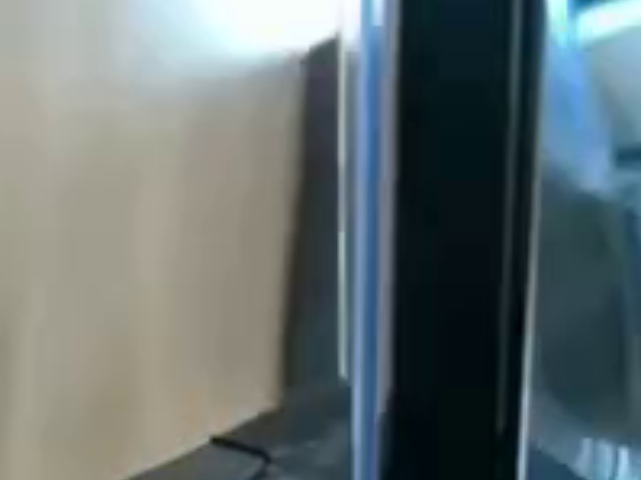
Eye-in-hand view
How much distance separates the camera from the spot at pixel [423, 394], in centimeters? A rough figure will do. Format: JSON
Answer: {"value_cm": 7}
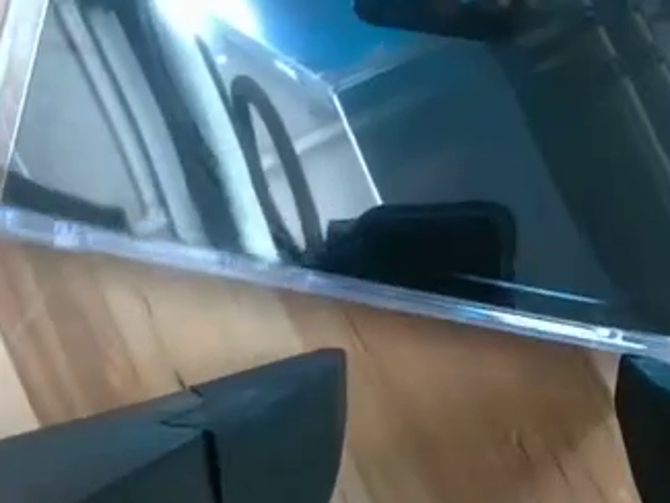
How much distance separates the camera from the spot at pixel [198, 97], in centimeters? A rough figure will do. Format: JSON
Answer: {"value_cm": 11}
